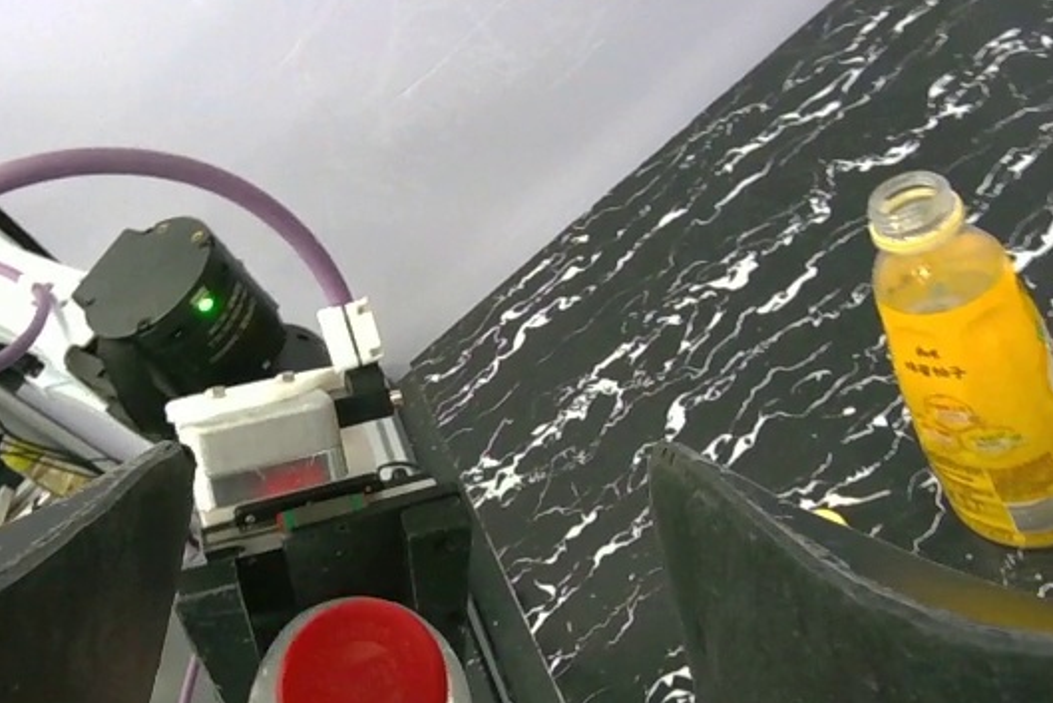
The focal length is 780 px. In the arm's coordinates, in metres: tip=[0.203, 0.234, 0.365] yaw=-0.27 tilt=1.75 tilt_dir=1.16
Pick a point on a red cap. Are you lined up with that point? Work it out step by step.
Red cap: pixel (361, 694)
Spot straight below the gripper: below the picture
Offset right in the picture ~ -0.027 m
Offset up in the picture ~ -0.030 m (measured parallel to the ground, though from here the point appears above the landing spot)
Picture right, in the arm's axes = (cos(yaw), sin(yaw)) = (cos(-0.27), sin(-0.27)) = (0.964, -0.267)
Picture up, in the arm's axes = (-sin(yaw), cos(yaw)) = (0.267, 0.964)
Move = offset right * picture right + offset up * picture up = -0.027 * (0.964, -0.267) + (-0.030) * (0.267, 0.964) = (-0.034, -0.022) m
New position = tip + move = (0.203, 0.234) + (-0.034, -0.022) = (0.169, 0.212) m
Length of the move = sqrt((-0.034)**2 + (-0.022)**2) = 0.040 m
Lined up (within 0.02 m)? 0.040 >= 0.02, so no
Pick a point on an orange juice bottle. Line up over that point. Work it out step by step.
Orange juice bottle: pixel (976, 359)
Spot straight below the gripper: below the picture
Offset right in the picture ~ 0.128 m
Offset up in the picture ~ 0.137 m
Picture right, in the arm's axes = (cos(yaw), sin(yaw)) = (cos(-0.27), sin(-0.27)) = (0.964, -0.267)
Picture up, in the arm's axes = (-sin(yaw), cos(yaw)) = (0.267, 0.964)
Move = offset right * picture right + offset up * picture up = 0.128 * (0.964, -0.267) + 0.137 * (0.267, 0.964) = (0.160, 0.098) m
New position = tip + move = (0.203, 0.234) + (0.160, 0.098) = (0.363, 0.332) m
Length of the move = sqrt(0.160**2 + 0.098**2) = 0.188 m
Lined up already (within 0.02 m)? 0.188 >= 0.02, so no
